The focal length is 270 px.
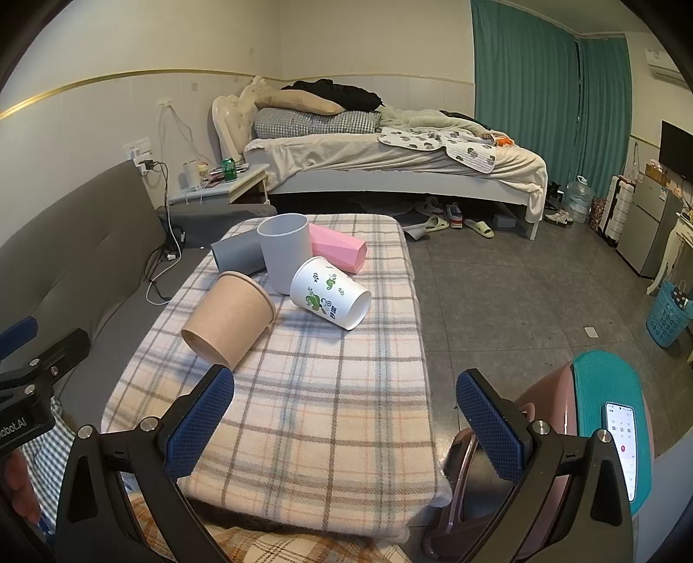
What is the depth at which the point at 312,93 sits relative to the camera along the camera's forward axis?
1442 millimetres

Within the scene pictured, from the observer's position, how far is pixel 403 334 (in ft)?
1.034

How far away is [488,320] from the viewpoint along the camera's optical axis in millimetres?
1000

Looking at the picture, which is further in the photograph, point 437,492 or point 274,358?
point 274,358

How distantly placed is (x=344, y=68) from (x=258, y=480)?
10.532 feet

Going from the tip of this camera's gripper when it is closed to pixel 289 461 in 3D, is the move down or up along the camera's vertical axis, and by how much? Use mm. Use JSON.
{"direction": "down", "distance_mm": 115}

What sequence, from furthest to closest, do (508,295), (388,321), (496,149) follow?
(496,149) → (508,295) → (388,321)

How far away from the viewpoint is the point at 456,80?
2.043 m

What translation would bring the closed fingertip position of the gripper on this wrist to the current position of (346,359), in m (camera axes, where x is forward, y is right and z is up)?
(0.163, 0.000, -0.040)

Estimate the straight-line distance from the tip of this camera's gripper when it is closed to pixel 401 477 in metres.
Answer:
0.142

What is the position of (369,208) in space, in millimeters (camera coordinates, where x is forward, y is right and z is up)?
(1826, 167, 579)

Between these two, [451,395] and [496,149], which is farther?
[496,149]

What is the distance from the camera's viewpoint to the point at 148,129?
32.13 inches

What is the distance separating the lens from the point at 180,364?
285mm

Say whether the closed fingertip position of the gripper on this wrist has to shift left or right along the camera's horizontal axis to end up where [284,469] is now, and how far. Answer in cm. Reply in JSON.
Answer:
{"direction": "left", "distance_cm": 5.5}

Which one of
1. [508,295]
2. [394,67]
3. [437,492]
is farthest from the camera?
[394,67]

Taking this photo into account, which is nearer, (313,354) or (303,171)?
(313,354)

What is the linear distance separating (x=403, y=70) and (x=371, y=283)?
2932 millimetres

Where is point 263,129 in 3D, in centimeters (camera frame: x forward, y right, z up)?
(149.6, -54.6, 107.9)

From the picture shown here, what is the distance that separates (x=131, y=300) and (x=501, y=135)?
2.251 metres

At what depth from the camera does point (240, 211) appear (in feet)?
2.878

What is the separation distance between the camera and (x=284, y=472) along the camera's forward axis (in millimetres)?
191

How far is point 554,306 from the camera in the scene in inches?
40.37

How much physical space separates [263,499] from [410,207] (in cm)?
189.9

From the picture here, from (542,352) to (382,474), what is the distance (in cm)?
100.3

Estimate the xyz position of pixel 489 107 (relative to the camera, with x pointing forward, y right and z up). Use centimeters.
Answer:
(217.2, 163.1, 208.6)

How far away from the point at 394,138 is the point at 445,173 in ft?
1.186
